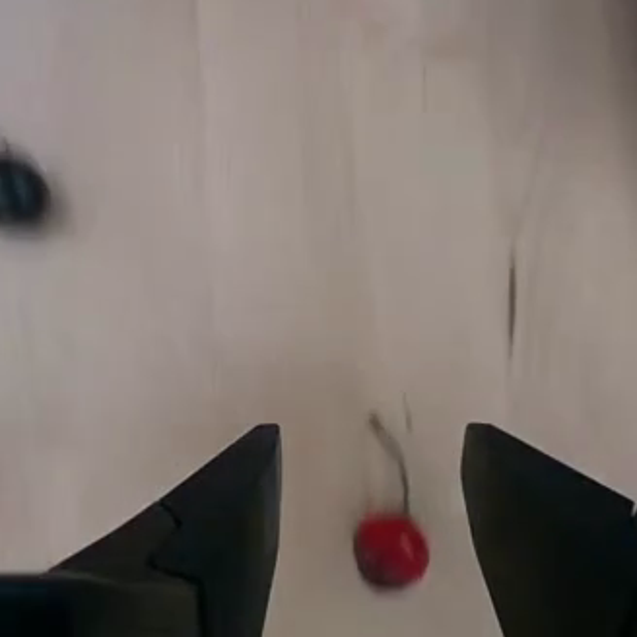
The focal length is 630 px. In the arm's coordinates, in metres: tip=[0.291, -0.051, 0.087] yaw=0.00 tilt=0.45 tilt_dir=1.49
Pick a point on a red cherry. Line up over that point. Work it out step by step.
Red cherry: at (391, 548)
Spot straight below the gripper: (321, 429)
Error right in the picture ≈ 0.022 m
Error up in the picture ≈ -0.038 m
Picture right, in the arm's axes = (cos(yaw), sin(yaw)) = (cos(0.00), sin(0.00)) = (1.000, 0.000)
Picture up, in the arm's axes = (-sin(yaw), cos(yaw)) = (0.000, 1.000)
Move = error right · picture right + error up · picture up = 0.022 · (1.000, 0.000) + (-0.038) · (0.000, 1.000) = (0.022, -0.038) m
New position = tip + move = (0.291, -0.051) + (0.022, -0.038) = (0.313, -0.089) m
Distance to move = √(0.022² + (-0.038)²) = 0.044 m
Already lined up (within 0.02 m)? 0.044 ≥ 0.02, so no
